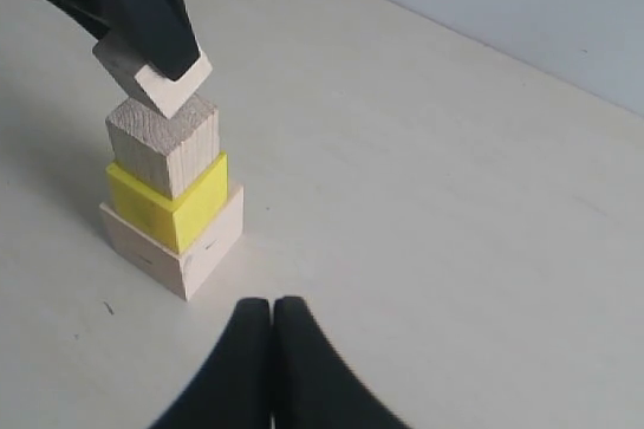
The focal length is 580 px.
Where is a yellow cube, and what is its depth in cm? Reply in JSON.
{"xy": [177, 220], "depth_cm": 38.6}
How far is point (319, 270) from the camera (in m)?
0.512
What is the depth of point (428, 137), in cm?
60.0
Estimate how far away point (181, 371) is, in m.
0.459
